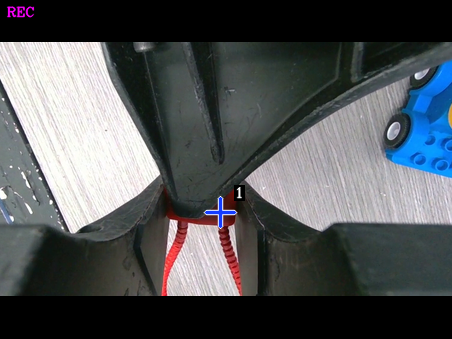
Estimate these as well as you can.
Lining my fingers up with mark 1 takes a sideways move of 1 centimeter to the right.
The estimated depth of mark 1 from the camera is 12 centimeters.
